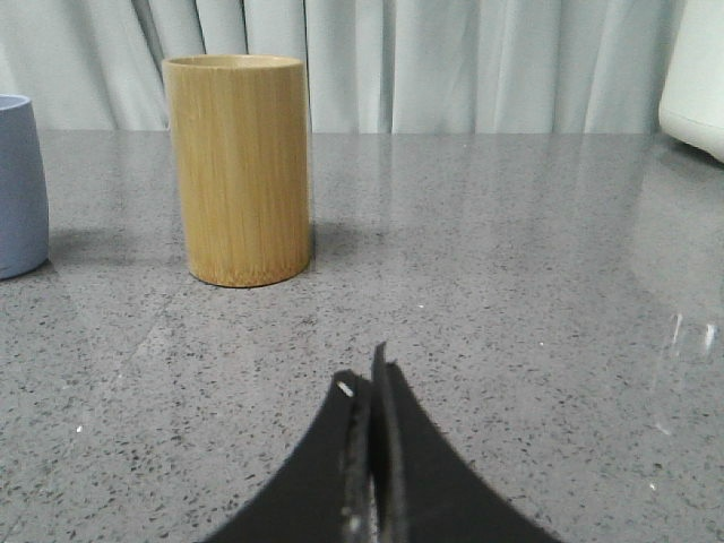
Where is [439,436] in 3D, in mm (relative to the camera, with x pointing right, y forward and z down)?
(12, 86, 27)

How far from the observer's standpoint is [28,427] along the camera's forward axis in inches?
9.24

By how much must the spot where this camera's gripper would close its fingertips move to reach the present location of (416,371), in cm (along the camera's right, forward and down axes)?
(2.5, 15.1, 2.2)

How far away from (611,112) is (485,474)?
2.112 ft

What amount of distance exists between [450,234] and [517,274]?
7.7 cm

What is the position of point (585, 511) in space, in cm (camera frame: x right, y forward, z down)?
(7.8, 19.4, 8.8)

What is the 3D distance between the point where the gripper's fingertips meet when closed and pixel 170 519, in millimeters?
117

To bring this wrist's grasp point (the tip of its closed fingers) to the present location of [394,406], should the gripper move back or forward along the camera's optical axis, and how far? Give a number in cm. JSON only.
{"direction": "back", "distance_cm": 2.2}

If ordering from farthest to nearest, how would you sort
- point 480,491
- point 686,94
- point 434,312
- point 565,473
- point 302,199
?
1. point 686,94
2. point 302,199
3. point 434,312
4. point 565,473
5. point 480,491

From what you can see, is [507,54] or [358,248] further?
[507,54]

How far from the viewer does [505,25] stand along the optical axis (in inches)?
26.84

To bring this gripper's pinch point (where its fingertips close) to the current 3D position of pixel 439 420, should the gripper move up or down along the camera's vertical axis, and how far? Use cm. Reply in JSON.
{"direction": "down", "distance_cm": 3.7}

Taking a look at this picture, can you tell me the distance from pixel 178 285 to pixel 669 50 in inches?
25.76

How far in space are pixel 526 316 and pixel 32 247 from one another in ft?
1.020

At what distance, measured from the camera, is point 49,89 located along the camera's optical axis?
0.746m

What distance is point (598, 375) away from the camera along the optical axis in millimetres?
265

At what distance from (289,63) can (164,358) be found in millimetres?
173

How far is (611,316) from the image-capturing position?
0.314 metres

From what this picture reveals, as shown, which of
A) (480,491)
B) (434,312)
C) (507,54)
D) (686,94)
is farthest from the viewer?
(507,54)

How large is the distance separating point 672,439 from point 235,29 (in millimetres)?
666

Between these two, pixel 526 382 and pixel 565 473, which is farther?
pixel 526 382

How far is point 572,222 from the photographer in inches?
17.63

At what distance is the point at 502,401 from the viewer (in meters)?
0.248

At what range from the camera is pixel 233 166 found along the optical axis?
1.032 feet

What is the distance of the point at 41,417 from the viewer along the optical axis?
0.240 metres

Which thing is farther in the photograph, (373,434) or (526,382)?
(526,382)

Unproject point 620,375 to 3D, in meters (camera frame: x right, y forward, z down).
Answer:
(0.124, 0.265, 0.055)
